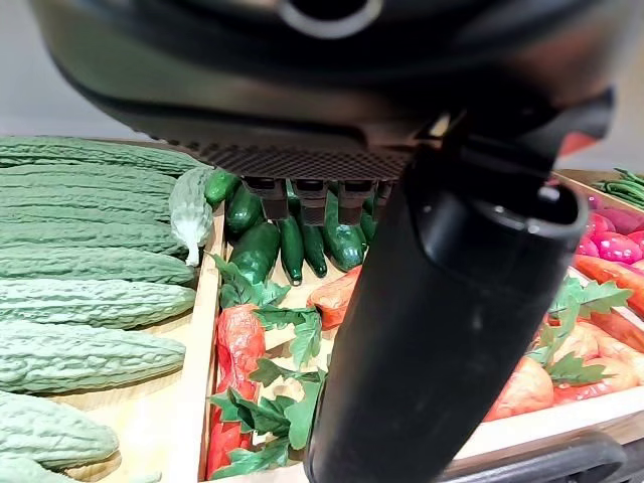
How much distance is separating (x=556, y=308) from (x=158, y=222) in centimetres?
42.2

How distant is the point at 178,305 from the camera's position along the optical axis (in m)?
0.269

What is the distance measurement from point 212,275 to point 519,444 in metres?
0.245

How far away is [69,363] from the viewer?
0.199 metres

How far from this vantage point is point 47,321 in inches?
8.76

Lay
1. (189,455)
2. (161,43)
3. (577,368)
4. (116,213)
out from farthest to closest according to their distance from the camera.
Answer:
(116,213) > (577,368) > (189,455) > (161,43)

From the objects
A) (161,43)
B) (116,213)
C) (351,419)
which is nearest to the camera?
(161,43)

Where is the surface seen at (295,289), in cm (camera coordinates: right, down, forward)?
(-4.7, 3.8, 34.3)

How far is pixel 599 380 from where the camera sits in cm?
21.5

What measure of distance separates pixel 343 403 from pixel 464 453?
5.39 inches

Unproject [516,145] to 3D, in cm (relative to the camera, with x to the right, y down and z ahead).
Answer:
(3.0, -1.8, 5.1)

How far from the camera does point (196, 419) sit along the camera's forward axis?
0.162 m

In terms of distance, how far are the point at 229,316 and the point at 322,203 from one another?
140 mm

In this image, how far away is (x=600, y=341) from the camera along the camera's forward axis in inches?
10.13

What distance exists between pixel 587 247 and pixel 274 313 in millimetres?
408

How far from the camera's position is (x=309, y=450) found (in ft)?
0.325

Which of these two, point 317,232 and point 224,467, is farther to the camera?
point 317,232

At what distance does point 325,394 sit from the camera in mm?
73

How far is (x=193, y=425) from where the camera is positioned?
15.9cm

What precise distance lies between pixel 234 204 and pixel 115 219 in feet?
0.429

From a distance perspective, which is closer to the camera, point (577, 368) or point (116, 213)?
point (577, 368)

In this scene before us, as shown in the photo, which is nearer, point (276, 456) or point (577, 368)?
point (276, 456)

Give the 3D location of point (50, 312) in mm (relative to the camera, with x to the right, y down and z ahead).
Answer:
(-212, 42, 224)
